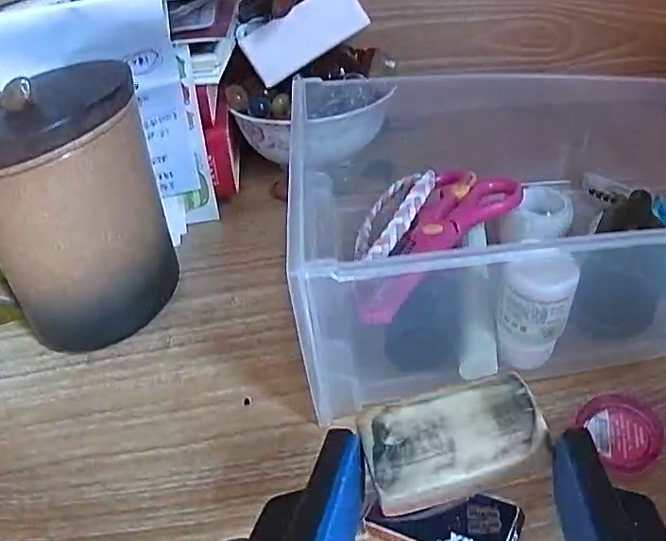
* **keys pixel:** no keys visible
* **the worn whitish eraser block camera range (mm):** 118
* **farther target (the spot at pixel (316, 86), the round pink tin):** spot at pixel (316, 86)
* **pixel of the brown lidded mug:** (70, 219)
